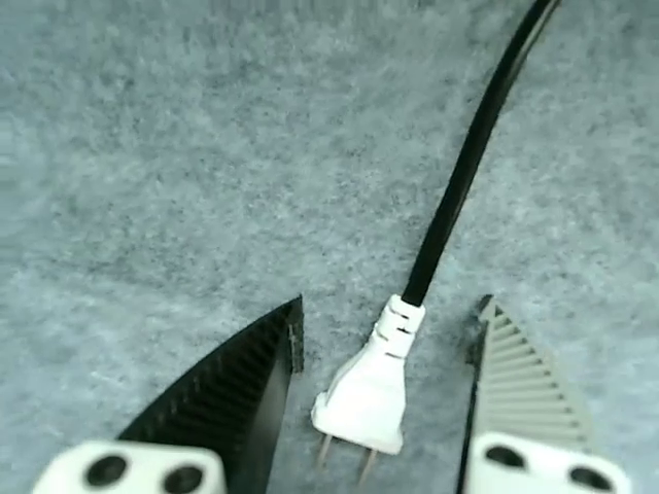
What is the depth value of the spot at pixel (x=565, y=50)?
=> I'd estimate 10.2 centimeters.
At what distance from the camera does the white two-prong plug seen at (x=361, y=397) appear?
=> The camera is 11.6 centimeters from the white two-prong plug seen at (x=361, y=397).
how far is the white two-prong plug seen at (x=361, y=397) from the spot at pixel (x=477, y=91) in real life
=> 7.8 centimeters or so.
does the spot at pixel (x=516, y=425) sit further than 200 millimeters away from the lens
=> no
